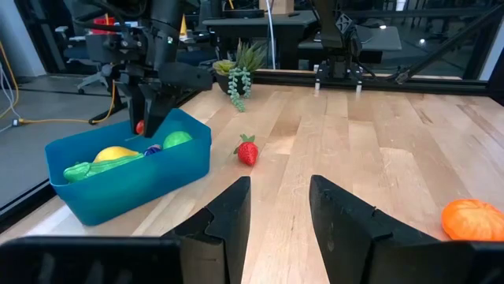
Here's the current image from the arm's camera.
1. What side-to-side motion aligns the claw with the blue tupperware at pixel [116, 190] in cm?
left 16.6 cm
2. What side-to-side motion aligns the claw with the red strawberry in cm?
left 2.1 cm
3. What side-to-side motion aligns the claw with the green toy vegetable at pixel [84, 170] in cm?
left 20.7 cm
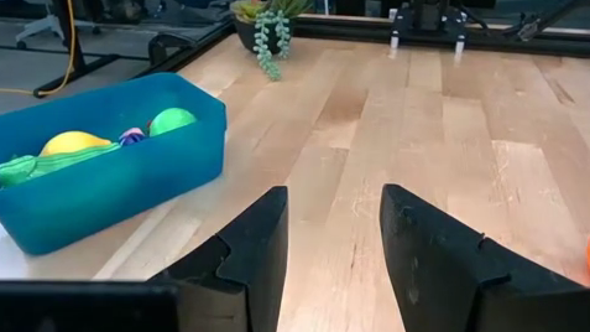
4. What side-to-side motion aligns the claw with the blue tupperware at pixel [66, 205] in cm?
left 17.2 cm
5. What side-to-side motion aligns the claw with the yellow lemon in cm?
left 20.6 cm
